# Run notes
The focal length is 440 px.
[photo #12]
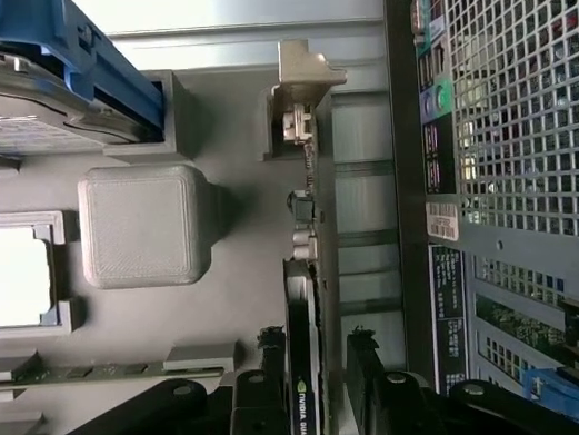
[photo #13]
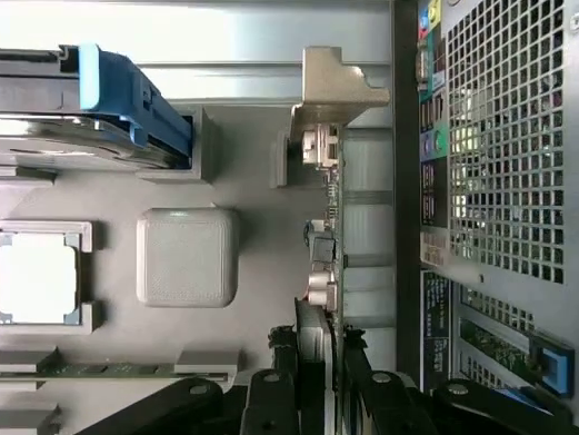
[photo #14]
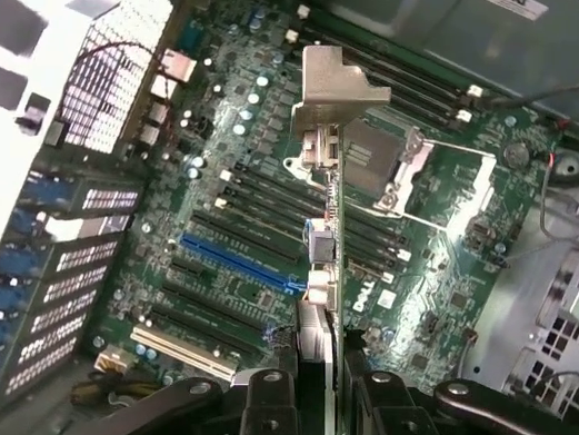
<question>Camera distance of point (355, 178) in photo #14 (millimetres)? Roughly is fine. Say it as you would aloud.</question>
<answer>three hundred forty-two millimetres</answer>
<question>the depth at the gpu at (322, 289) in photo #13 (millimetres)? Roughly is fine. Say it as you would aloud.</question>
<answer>one hundred fifty-four millimetres</answer>
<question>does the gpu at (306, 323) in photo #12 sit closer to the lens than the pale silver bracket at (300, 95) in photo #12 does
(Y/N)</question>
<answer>N</answer>
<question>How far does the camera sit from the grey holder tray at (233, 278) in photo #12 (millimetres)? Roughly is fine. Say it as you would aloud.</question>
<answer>two hundred forty-three millimetres</answer>
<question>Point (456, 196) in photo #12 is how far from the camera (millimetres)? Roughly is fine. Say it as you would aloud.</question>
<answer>one hundred ninety-nine millimetres</answer>
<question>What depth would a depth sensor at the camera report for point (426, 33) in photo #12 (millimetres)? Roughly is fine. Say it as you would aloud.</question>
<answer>two hundred fifteen millimetres</answer>
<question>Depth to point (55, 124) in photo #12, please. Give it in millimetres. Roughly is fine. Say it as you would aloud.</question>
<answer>one hundred forty-five millimetres</answer>
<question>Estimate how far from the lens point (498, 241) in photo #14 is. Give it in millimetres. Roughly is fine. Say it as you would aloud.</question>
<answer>three hundred forty-five millimetres</answer>
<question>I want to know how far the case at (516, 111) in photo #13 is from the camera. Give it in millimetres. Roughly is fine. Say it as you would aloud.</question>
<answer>one hundred sixty-two millimetres</answer>
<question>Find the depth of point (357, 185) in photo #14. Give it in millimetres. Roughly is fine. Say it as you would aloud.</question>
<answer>three hundred forty-two millimetres</answer>
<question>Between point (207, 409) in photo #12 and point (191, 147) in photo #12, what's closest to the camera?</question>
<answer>point (207, 409) in photo #12</answer>
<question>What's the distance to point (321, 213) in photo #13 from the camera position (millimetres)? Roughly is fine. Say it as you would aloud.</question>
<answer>two hundred sixty-nine millimetres</answer>
